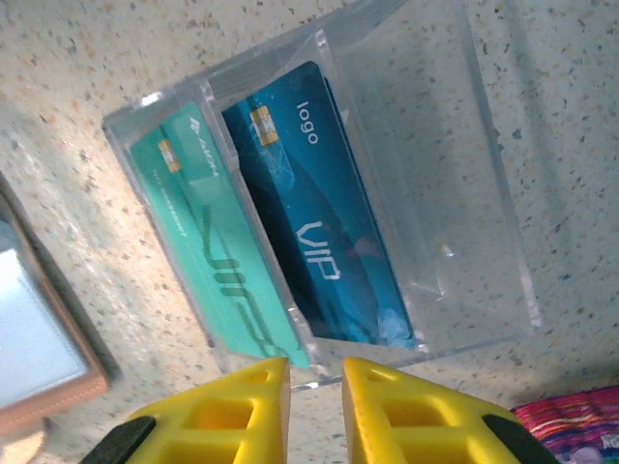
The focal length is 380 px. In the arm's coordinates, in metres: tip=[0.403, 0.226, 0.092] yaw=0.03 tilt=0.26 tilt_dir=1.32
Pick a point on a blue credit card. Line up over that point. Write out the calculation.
Blue credit card: at (300, 171)
Spot straight below the gripper: (308, 323)
Offset right in the picture ≈ -0.003 m
Offset up in the picture ≈ 0.048 m
Picture right, in the arm's axes = (cos(yaw), sin(yaw)) = (cos(0.03), sin(0.03)) = (1.000, 0.030)
Picture up, in the arm's axes = (-sin(yaw), cos(yaw)) = (-0.030, 1.000)
Move = offset right × picture right + offset up × picture up = -0.003 × (1.000, 0.030) + 0.048 × (-0.030, 1.000) = (-0.004, 0.048) m
Goal = tip + move = (0.403, 0.226) + (-0.004, 0.048) = (0.399, 0.274) m
Length of the move = √((-0.004)² + 0.048²) = 0.048 m
Lined up to begin with (within 0.02 m)? 0.048 ≥ 0.02, so no
